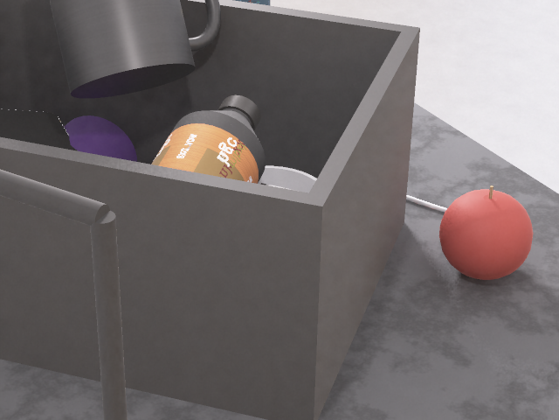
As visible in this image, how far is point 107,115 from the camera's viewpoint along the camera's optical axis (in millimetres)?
1080

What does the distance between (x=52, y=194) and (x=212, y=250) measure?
0.367 metres

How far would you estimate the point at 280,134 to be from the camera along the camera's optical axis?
1037mm

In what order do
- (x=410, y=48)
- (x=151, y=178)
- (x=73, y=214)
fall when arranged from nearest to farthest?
(x=73, y=214), (x=151, y=178), (x=410, y=48)

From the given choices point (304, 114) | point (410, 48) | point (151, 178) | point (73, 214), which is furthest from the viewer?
point (304, 114)

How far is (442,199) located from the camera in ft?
3.573

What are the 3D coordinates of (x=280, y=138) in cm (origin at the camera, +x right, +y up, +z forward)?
(0.1, 5.6, 104.0)

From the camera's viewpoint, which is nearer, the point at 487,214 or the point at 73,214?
the point at 73,214

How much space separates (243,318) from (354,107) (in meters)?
0.250

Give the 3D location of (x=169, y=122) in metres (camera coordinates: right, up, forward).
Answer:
(-0.089, 0.071, 1.064)

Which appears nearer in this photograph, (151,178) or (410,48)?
(151,178)

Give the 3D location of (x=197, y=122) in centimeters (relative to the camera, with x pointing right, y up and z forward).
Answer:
(-5.4, 5.8, 87.8)

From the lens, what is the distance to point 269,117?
1033mm

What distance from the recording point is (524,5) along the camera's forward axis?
3436 millimetres

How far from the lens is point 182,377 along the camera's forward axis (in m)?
0.860

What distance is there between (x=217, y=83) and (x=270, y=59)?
51 millimetres

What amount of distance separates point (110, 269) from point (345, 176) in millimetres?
381

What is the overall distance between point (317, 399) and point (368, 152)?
163 mm

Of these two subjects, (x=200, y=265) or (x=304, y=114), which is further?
(x=304, y=114)

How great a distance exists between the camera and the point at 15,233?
0.840 m

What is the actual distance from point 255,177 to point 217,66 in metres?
0.169

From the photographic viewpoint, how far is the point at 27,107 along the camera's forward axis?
1100 mm

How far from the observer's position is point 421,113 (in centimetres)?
121.5
